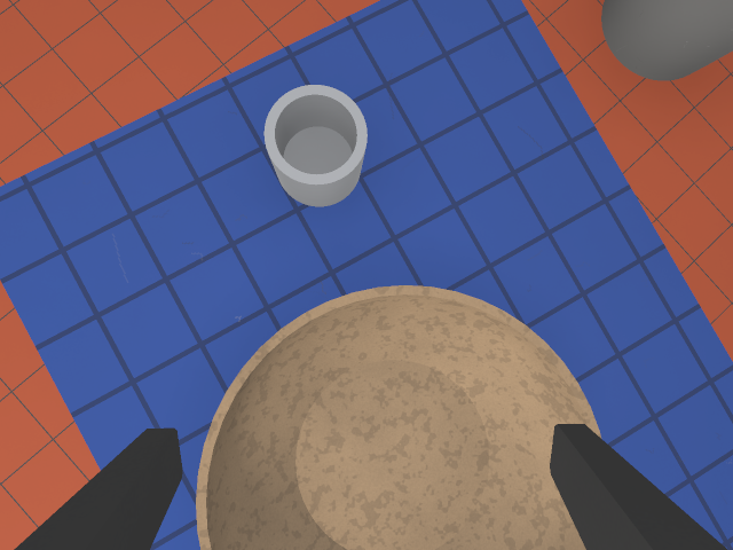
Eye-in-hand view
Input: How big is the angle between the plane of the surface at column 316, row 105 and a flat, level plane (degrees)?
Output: About 90°.
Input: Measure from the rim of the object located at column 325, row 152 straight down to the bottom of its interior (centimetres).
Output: About 2.9 cm.
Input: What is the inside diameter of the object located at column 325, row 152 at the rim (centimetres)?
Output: About 2.8 cm.
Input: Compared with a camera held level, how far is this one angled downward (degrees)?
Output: About 84°.
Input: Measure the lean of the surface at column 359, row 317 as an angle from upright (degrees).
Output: About 32°.
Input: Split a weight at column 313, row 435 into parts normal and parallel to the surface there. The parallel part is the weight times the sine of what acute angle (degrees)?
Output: About 0°.
